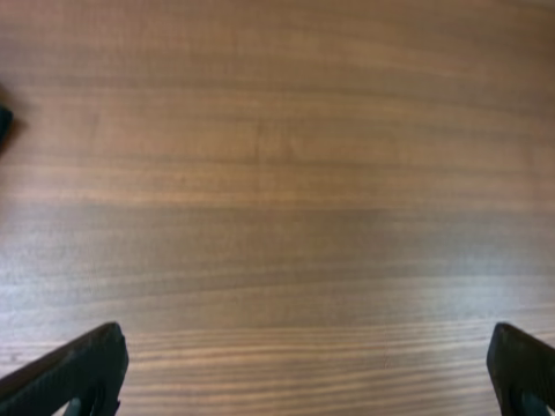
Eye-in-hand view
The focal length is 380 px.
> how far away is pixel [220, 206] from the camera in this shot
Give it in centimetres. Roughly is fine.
39 cm
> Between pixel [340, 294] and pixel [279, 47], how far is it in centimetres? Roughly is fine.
31 cm
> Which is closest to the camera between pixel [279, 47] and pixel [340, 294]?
pixel [340, 294]
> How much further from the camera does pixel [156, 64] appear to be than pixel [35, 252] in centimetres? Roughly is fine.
9 cm
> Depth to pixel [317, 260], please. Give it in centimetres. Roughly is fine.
38 cm
